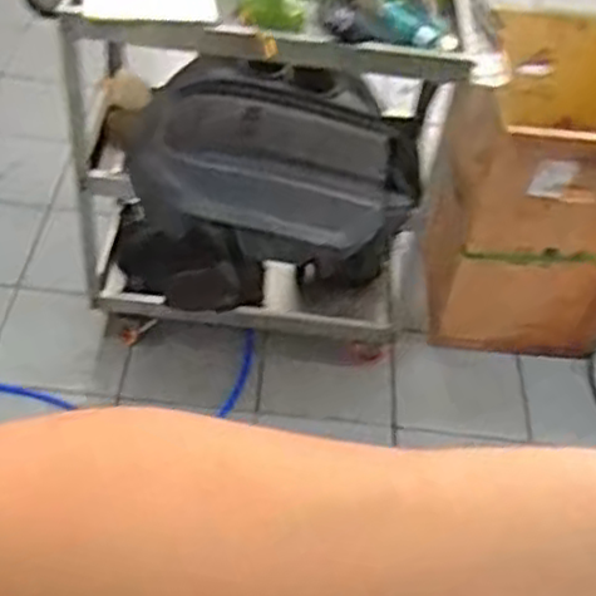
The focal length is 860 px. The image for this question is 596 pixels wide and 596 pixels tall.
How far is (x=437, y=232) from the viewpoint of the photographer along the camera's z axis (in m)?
2.00

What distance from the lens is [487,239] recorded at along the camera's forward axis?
191.3 cm

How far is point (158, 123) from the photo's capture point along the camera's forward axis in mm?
1775

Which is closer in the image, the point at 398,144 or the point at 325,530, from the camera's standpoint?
the point at 325,530

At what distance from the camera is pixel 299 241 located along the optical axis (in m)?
1.60

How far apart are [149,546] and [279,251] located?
1.43 meters

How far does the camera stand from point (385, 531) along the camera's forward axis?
20.3 cm

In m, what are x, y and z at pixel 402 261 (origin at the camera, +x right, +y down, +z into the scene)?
(0.247, -0.085, 2.055)

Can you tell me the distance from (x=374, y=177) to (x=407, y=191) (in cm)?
7.5

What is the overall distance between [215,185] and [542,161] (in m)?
0.69

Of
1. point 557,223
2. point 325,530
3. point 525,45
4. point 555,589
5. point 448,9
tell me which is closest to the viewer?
point 555,589

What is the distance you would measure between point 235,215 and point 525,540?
141.0cm

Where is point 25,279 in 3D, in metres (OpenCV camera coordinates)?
(-0.710, -0.048, 2.233)

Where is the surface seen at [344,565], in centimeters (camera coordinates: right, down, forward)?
(1.1, 6.5, 20.5)

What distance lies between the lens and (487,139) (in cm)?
185.9

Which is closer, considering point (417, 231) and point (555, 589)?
point (555, 589)

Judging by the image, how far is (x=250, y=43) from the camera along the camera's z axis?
149.0 centimetres

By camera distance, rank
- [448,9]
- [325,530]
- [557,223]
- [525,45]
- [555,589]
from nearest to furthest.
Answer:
1. [555,589]
2. [325,530]
3. [448,9]
4. [557,223]
5. [525,45]

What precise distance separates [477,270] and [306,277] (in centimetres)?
39.7

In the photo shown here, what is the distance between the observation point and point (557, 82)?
2246 mm

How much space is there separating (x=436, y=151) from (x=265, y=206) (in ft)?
1.53

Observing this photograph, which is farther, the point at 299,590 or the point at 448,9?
the point at 448,9

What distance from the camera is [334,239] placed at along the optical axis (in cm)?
158.4
